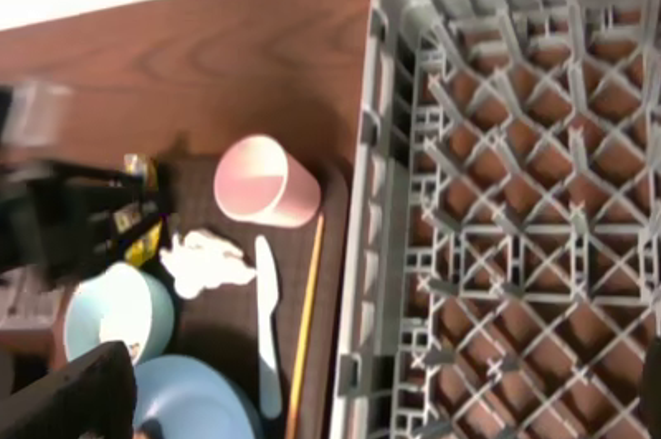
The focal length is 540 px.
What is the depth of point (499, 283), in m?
0.432
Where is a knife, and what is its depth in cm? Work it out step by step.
Location: (261, 251)
Endpoints: (265, 239), (271, 417)
Apparent size = sqrt((271 - 265)^2 + (417 - 239)^2) = 178 px
Real size ≈ 16.8 cm
Depth = focal length * real size / apparent size = 540 * 16.8 / 178 = 51.0 cm
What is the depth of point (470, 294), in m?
0.444
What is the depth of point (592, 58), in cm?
45.5
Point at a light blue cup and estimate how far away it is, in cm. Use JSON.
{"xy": [123, 294], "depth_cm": 58.1}
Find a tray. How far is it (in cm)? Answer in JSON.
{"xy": [640, 174], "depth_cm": 41.8}
